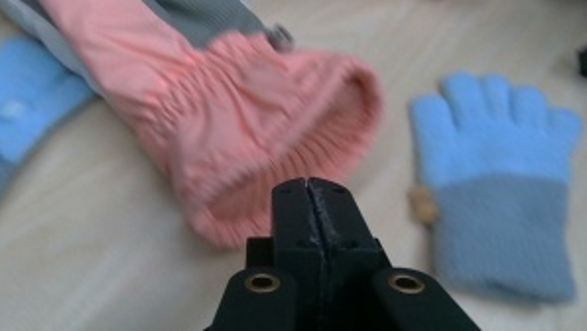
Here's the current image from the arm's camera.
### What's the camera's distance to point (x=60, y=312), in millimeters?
151 millimeters

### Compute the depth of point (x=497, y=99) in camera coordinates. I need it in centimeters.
25.0 centimeters

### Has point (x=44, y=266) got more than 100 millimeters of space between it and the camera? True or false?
true

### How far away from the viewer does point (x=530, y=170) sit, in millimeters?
227 millimeters

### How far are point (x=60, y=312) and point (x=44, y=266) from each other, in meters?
0.019 meters

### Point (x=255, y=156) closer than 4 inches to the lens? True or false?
false

